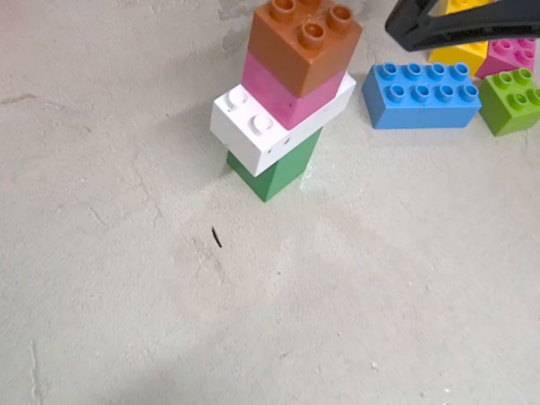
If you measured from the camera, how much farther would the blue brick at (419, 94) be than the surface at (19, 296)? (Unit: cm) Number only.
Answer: 7.0
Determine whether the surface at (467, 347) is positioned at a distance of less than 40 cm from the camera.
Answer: Yes
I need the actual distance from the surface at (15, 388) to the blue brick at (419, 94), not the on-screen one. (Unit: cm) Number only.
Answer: 24.6
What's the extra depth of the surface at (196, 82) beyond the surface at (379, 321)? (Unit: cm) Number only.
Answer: 5.1
